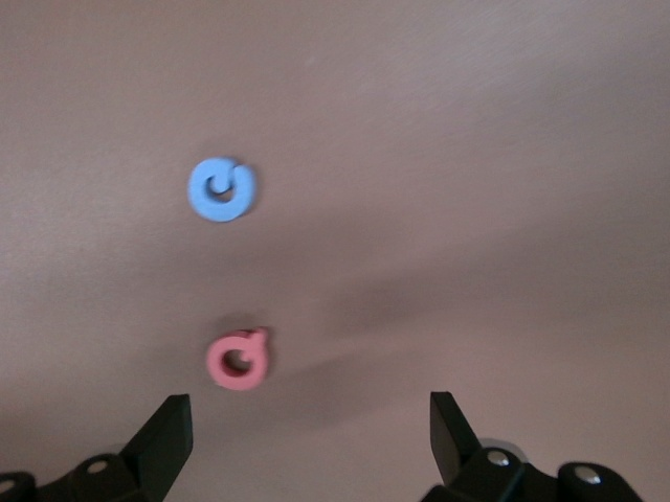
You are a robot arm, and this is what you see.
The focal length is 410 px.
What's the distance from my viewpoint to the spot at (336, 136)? 0.199 m
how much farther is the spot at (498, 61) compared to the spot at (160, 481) 0.068 m
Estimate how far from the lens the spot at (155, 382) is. 0.233 m
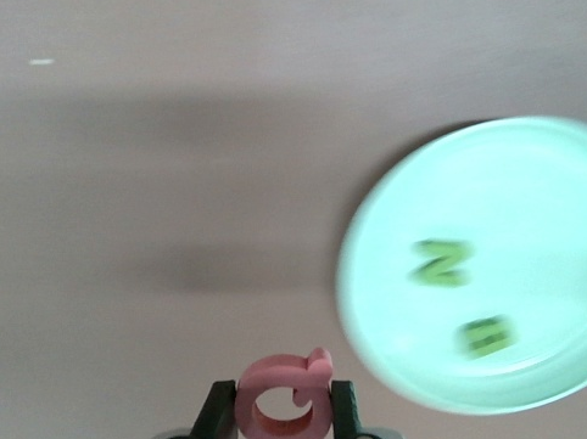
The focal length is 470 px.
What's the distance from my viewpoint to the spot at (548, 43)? 0.266 m
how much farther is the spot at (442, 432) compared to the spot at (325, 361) 0.204 m
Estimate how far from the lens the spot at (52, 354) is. 0.347 m
